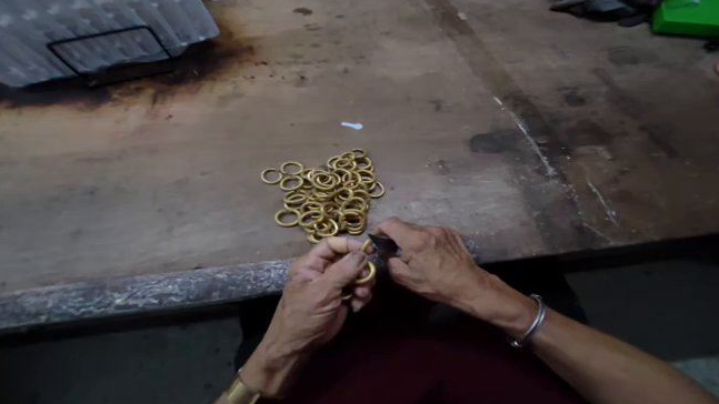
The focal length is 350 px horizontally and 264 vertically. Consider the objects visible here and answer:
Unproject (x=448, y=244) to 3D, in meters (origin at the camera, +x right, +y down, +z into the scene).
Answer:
(0.080, 0.049, 0.330)

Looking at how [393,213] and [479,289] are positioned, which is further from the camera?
[393,213]

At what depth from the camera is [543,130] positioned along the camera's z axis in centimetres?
48.7

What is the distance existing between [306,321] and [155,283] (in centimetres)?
21.4

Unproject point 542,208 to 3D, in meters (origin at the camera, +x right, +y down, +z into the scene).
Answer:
(0.220, 0.008, 0.432)

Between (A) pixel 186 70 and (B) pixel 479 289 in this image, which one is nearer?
(B) pixel 479 289

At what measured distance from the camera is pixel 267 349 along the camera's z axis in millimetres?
304

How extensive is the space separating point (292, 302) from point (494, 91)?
0.48 m

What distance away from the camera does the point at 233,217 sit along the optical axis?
439mm

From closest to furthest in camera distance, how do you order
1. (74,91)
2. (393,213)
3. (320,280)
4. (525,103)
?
1. (320,280)
2. (393,213)
3. (525,103)
4. (74,91)

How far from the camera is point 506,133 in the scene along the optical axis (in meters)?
0.48

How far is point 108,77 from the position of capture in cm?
57.4

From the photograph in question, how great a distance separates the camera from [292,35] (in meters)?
0.60

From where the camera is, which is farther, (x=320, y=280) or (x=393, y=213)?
(x=393, y=213)

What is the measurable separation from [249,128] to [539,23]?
59.1cm

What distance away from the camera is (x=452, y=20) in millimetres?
611

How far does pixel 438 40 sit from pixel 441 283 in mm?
550

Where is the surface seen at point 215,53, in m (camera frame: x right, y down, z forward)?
(-0.261, -0.355, 0.590)

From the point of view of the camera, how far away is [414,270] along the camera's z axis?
0.32 metres

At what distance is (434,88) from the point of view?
1.738ft

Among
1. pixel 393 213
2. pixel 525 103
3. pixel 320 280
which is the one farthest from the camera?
pixel 525 103

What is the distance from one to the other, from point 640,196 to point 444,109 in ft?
0.94

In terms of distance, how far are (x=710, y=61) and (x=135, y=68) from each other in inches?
38.72
